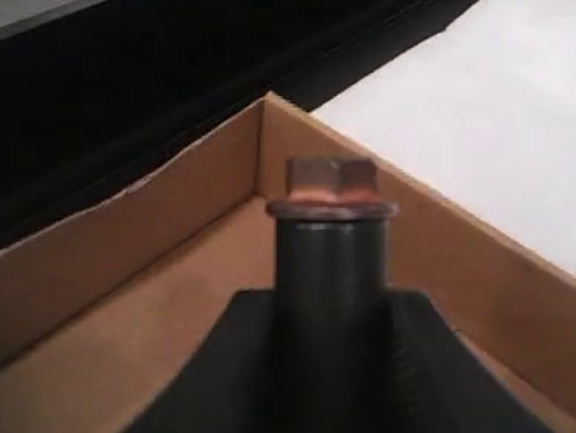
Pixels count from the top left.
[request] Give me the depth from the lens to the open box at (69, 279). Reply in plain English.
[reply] The camera is 0.24 m from the open box at (69, 279).
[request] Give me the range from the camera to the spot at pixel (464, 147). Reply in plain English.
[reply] Depth: 0.33 m.
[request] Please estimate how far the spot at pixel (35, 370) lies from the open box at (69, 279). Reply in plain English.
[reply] I get 0.03 m.
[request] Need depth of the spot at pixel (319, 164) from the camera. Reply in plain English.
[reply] It's 0.11 m away.
